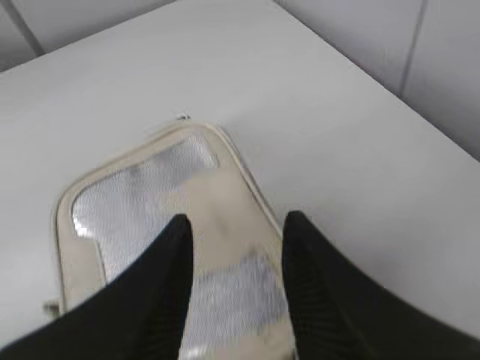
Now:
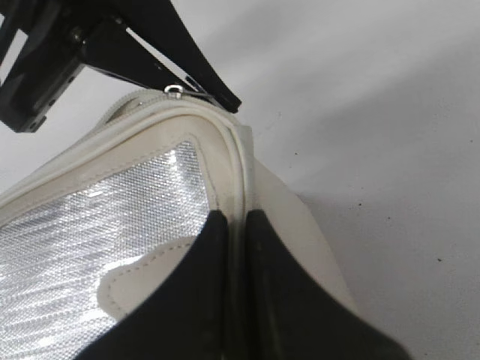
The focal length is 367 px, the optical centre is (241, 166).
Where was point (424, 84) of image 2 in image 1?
[261, 142]
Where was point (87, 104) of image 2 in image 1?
[35, 169]
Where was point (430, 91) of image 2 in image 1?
[264, 145]
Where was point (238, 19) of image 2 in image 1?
[151, 110]
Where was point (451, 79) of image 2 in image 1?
[273, 139]
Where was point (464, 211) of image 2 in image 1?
[285, 198]
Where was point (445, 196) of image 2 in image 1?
[276, 193]
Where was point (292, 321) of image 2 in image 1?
on the gripper
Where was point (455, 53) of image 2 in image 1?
[274, 127]
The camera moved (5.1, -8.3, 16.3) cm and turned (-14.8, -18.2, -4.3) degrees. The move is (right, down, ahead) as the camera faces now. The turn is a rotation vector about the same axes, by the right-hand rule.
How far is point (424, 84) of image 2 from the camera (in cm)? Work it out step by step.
Same point in image 1: (261, 142)
Lens distortion: small
With the camera's turn undone = (261, 142) rotated by (14.8, 18.2, 4.3) degrees = (395, 43)
Shift in y = 43 - 84 = -41 px
Pixels from centre = 43 - 166 = -123 px
Depth = (focal length * move down - pixels from centre * move ahead) / shift = (367 * (-8.3) - (-123) * 16.3) / (-41) = (-3046.1 - (-2004.9)) / (-41) = -1041.2 / (-41) = 25.4 cm
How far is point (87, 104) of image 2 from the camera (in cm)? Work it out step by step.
Same point in image 1: (35, 169)
Lens distortion: small
With the camera's turn undone = (35, 169) rotated by (14.8, 18.2, 4.3) degrees = (169, 66)
Shift in x = 169 - 87 = 82 px
Pixels from centre = 169 - 241 = -72 px
Depth = (focal length * move right - pixels from centre * move ahead) / shift = (367 * 5.1 - (-72) * 16.3) / 82 = (1871.7 - (-1173.6)) / 82 = 3045.3 / 82 = 37.1 cm
